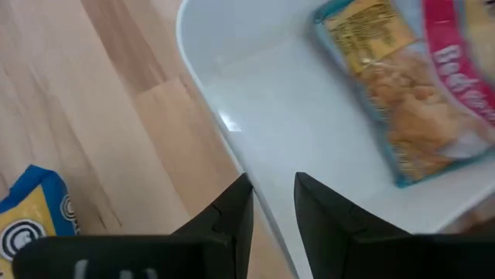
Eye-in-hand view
(1) From the camera's view, to reach the white bin at <272, 84>, which way must the packet at <413, 46> travel horizontally?
Solution: Left
(2) What's the vertical direction in the image for the gripper to approach the white bin at <272, 84>?
Solution: Up
